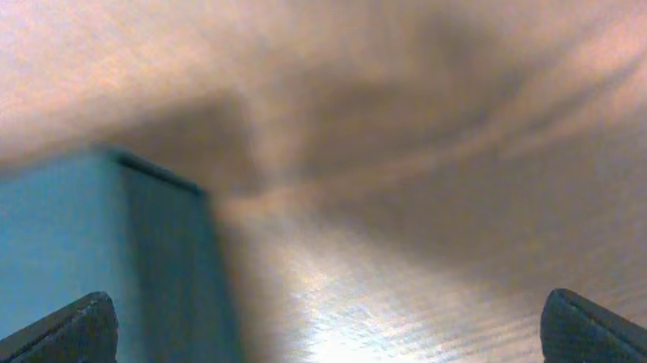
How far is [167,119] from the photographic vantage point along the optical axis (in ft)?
0.827

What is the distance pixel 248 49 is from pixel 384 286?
0.152 meters

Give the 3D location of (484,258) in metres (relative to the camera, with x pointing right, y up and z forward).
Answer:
(0.076, -0.036, 0.209)

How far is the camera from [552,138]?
216mm

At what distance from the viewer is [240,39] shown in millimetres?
257

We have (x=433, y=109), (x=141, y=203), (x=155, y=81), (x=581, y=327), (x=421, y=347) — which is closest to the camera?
(x=581, y=327)

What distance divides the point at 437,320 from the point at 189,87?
0.184 meters

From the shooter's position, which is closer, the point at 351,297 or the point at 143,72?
the point at 351,297

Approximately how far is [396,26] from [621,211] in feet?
0.478

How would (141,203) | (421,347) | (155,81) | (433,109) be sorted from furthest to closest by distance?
1. (155,81)
2. (433,109)
3. (421,347)
4. (141,203)

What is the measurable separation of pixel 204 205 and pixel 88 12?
0.530 feet

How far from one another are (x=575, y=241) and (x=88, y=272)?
0.667ft

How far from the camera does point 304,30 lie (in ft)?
0.824

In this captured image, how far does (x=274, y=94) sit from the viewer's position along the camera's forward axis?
0.804ft

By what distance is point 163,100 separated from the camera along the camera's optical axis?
255 millimetres

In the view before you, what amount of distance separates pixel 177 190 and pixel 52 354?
123 mm

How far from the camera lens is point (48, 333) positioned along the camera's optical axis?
0.077m

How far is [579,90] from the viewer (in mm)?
219

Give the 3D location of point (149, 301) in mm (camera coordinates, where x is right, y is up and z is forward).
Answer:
(-57, -39, 145)

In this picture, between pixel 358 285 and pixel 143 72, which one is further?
pixel 143 72

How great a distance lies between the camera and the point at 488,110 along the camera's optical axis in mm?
224

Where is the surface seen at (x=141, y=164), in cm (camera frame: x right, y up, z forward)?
(-7.1, 0.7, 17.2)

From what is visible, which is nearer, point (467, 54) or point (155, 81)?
point (467, 54)
